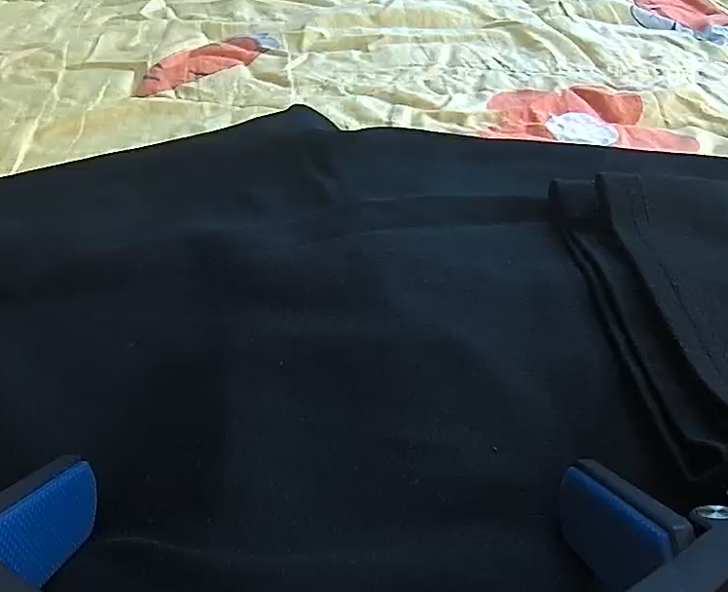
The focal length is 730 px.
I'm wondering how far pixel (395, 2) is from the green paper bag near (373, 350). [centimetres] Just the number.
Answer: Green paper bag not visible.
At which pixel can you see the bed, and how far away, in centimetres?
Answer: (444, 35), 39.8 cm
